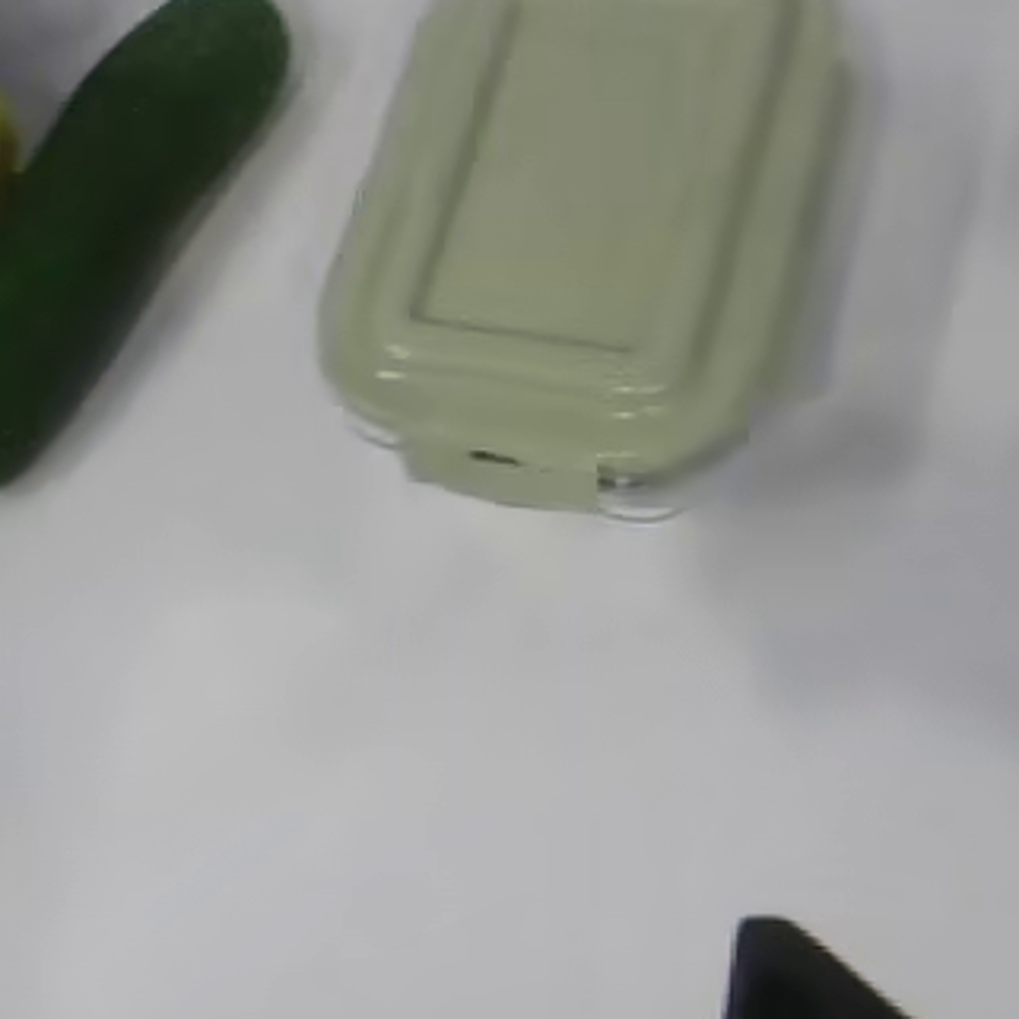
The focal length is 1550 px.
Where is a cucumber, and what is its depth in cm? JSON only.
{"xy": [65, 261], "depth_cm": 40.9}
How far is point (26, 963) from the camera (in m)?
0.38
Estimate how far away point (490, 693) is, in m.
0.38
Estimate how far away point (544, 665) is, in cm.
37.7
